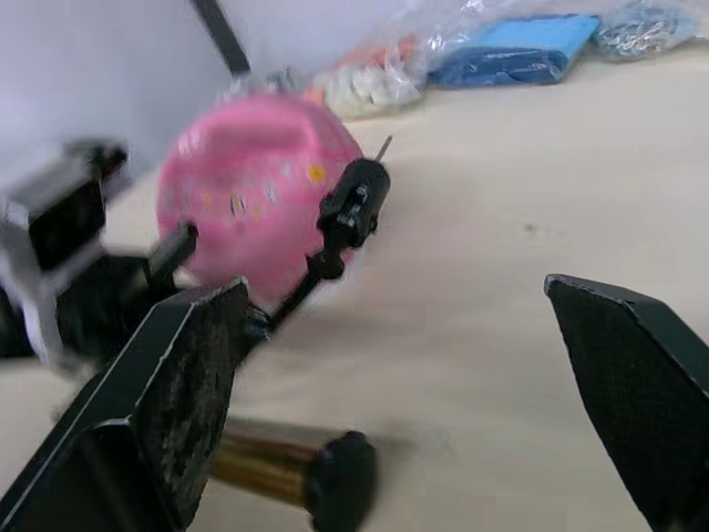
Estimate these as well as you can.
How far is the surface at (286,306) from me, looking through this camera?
~18.9 cm

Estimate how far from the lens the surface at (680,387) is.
~6.1 cm

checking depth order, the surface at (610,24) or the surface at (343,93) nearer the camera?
The surface at (610,24)

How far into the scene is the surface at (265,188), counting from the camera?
~32.0 cm

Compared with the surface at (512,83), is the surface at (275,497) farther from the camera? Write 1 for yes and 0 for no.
0

